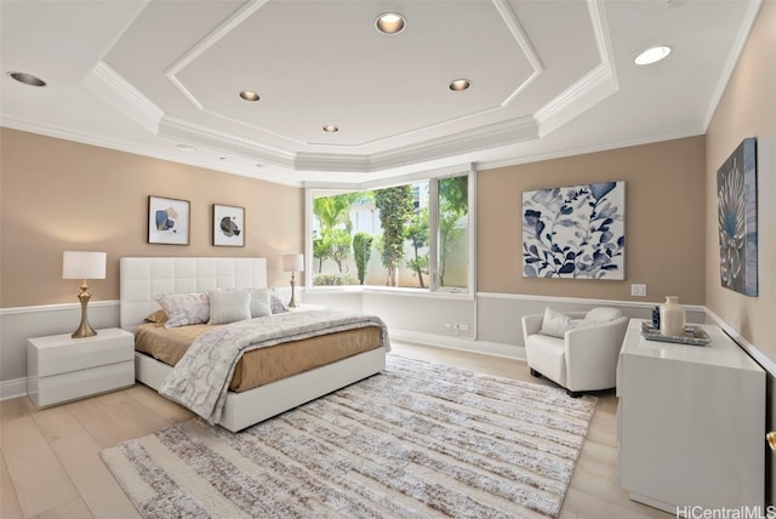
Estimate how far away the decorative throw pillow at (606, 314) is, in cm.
355.3
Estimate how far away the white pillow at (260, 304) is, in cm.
428.1
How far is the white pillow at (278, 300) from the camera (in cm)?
463.3
